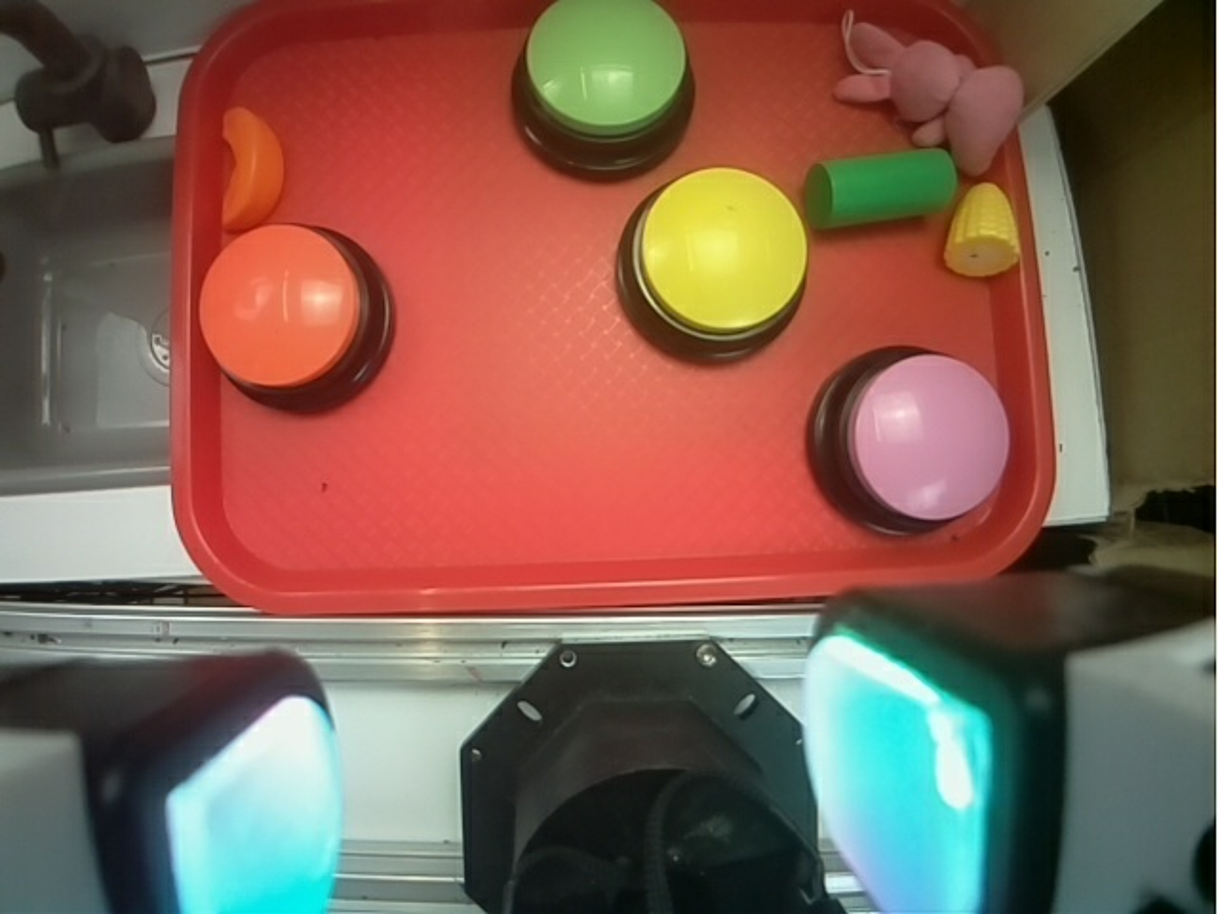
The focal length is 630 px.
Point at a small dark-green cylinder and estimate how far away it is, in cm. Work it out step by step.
Position in the image: (878, 189)
Endpoints: (805, 198), (958, 177)
Size in the image = sqrt((958 - 805)^2 + (198 - 177)^2) = 154 px
True size ≈ 7.0 cm
Distance = focal length * true size / size in the image = 630 * 7.0 / 154 = 28.6 cm
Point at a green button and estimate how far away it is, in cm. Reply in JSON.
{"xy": [604, 69], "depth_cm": 27.5}
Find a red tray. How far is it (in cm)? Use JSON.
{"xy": [533, 478], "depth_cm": 30.4}
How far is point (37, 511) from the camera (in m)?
0.308
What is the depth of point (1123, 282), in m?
0.300
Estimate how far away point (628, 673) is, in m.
0.279
